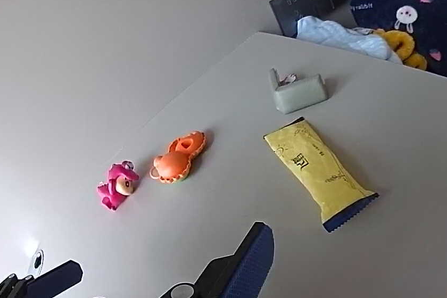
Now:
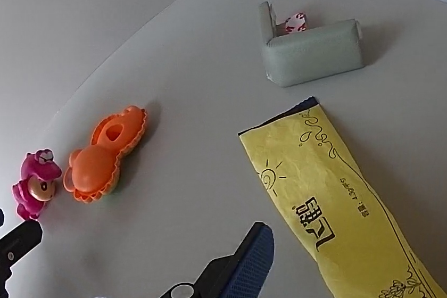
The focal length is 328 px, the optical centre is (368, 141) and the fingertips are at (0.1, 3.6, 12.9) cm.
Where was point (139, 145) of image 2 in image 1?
[202, 152]
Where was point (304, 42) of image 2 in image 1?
[293, 88]
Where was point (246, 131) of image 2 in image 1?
[267, 134]
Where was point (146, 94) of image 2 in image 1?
[203, 124]
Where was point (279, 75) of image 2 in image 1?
[283, 107]
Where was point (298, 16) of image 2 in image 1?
[292, 75]
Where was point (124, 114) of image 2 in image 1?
[191, 135]
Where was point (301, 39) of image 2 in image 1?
[292, 86]
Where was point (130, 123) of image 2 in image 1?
[195, 139]
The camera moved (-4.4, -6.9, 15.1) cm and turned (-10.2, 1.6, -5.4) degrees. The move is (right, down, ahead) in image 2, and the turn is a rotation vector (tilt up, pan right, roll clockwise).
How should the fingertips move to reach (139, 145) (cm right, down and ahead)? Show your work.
In image 1: (202, 152)
Lens distortion: noticeable, but triangulation still works here
Without the rotation = (202, 152) rotated by (10.2, -1.6, 5.4) degrees = (190, 76)
Shift in y = 76 - 145 = -69 px
Pixels from centre = 76 - 141 = -65 px
Depth = (focal length · move down - pixels from centre · move ahead) / shift = (328 · (-6.9) - (-65) · 15.1) / (-69) = (-2263.2 - (-981.5)) / (-69) = -1281.7 / (-69) = 18.6 cm
Right of the camera ≈ -15.8 cm
Down from the camera ≈ 0.3 cm
From the fingertips = (right, down, depth) - fingertips = (-15.8, 0.3, 18.6) - (0.1, 3.6, 12.9) = (-15.9, -3.3, 5.7) cm
Between the fingers? no
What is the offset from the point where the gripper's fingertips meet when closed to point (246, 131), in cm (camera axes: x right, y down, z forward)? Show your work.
In image 1: (267, 134)
Lens distortion: small
Without the rotation = (267, 134) rotated by (10.2, -1.6, 5.4) degrees = (258, 64)
Shift in y = 64 - 131 = -67 px
Pixels from centre = 64 - 141 = -77 px
Depth = (focal length · move down - pixels from centre · move ahead) / shift = (328 · (-6.9) - (-77) · 15.1) / (-67) = (-2263.2 - (-1162.7)) / (-67) = -1100.5 / (-67) = 16.4 cm
Right of the camera ≈ -6.4 cm
Down from the camera ≈ -0.6 cm
From the fingertips = (right, down, depth) - fingertips = (-6.4, -0.6, 16.4) - (0.1, 3.6, 12.9) = (-6.5, -4.2, 3.5) cm
Between the fingers? no
